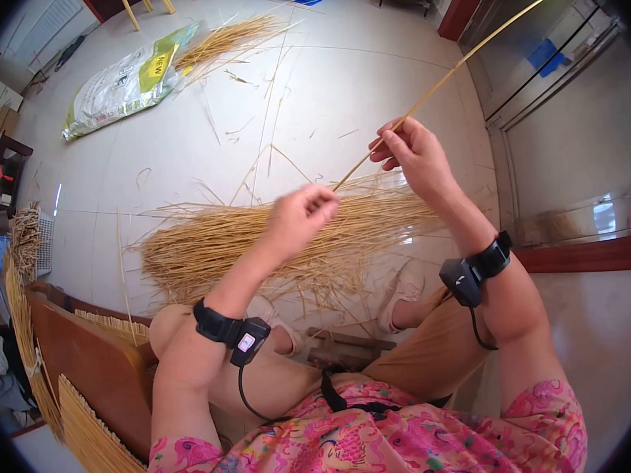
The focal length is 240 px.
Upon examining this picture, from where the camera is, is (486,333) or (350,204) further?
(350,204)

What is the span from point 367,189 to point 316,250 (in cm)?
24.6

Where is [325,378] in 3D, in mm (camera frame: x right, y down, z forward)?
(19, 260, 390)

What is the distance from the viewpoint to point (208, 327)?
0.259 meters

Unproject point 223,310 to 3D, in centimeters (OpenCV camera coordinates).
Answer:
(-11.0, 9.0, 27.0)

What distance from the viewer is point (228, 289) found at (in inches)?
10.78

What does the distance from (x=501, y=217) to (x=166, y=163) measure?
4.185 feet

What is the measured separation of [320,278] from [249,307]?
227mm

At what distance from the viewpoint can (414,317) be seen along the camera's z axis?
0.533 meters

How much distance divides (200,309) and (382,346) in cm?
57.2

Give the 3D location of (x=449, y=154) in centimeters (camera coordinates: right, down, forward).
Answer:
(49.6, -30.0, 76.0)

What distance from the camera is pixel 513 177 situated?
25.41 inches

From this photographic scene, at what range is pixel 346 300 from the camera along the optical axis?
2.322 ft

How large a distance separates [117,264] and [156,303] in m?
0.207

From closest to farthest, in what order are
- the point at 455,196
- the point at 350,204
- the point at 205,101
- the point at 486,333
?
1. the point at 455,196
2. the point at 486,333
3. the point at 350,204
4. the point at 205,101

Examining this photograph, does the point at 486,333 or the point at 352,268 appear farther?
the point at 352,268

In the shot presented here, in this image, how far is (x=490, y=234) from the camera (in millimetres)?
230

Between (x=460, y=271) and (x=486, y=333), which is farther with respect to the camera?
(x=486, y=333)

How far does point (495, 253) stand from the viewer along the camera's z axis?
0.226 metres

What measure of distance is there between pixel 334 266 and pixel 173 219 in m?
0.561

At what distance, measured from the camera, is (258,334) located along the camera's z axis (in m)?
0.276

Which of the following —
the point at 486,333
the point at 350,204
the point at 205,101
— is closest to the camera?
the point at 486,333

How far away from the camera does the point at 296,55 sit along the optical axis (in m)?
0.794
